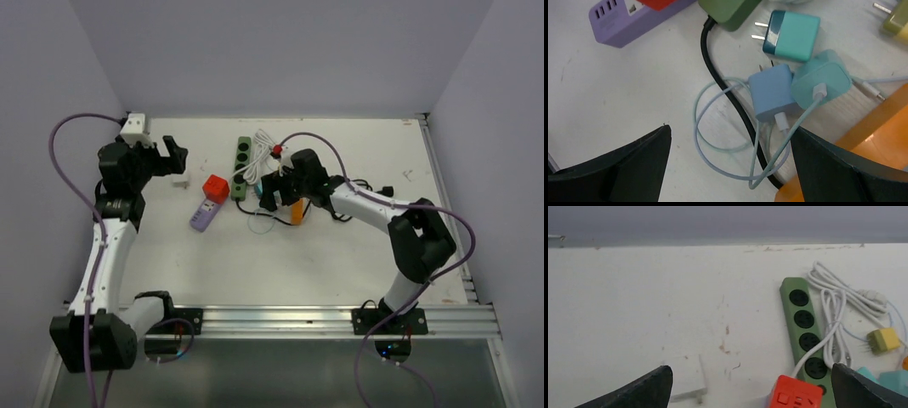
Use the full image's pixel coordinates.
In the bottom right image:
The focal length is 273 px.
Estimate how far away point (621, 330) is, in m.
0.431
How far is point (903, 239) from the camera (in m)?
0.701
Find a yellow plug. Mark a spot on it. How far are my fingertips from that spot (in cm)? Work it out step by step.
Where the fingertips would meet: at (752, 369), depth ≈ 14.8 cm
Yellow plug: at (883, 340), depth ≈ 47.8 cm
Ahead = object depth - fingertip depth = 47.8 - 14.8 = 33.0 cm
Right of the fingertips ≈ 21.2 cm
Down from the fingertips ≈ 0.3 cm
Distance = √(ahead² + right² + down²) = √(33.0² + 21.2² + 0.3²) = 39.2 cm
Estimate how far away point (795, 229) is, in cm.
61.3
